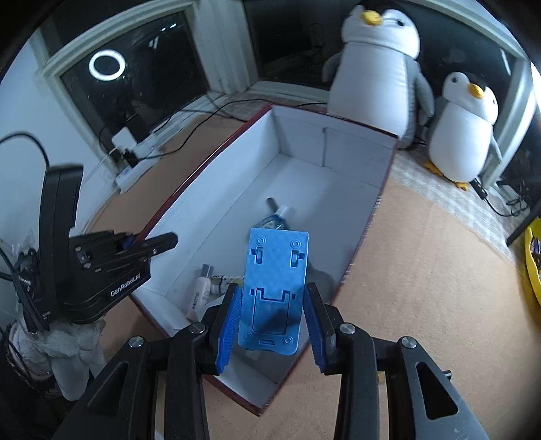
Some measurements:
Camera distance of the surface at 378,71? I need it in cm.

21.6 centimetres.

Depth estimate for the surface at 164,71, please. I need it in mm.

375 millimetres.

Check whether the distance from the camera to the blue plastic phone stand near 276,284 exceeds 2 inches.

Yep.

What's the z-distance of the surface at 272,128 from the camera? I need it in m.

0.298 metres.

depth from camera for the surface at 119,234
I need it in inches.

7.1 inches.

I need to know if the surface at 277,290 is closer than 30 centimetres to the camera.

Yep.

